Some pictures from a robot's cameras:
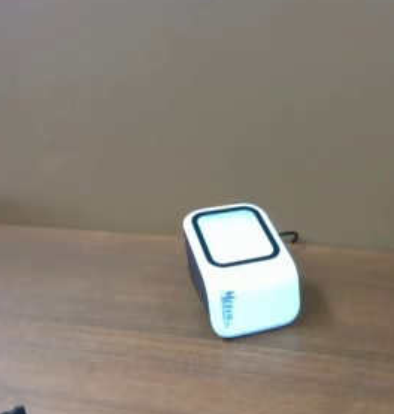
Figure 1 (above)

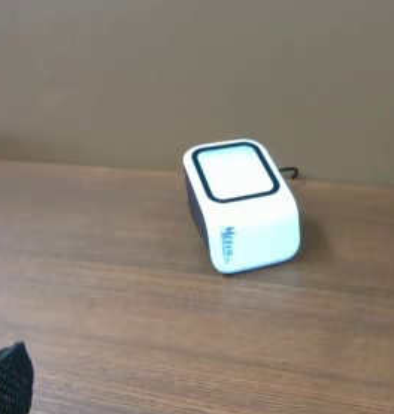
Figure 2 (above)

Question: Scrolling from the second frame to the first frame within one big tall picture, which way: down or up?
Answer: up

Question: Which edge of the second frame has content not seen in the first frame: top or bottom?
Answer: bottom

